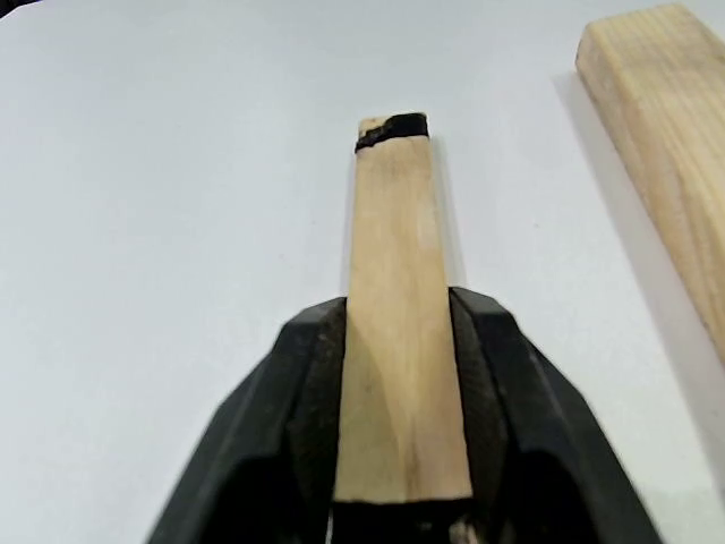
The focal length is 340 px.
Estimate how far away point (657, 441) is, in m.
0.086
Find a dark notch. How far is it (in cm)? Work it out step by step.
Pixel: (403, 125)
Edges: (359, 137), (426, 122)
Apparent span = √((426 - 359)² + (137 - 122)²) = 69 px
True span ≈ 2.6 cm
Depth = focal length · true span / apparent span = 340 · 2.6 / 69 = 12.8 cm
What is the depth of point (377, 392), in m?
0.082
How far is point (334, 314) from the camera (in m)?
0.086
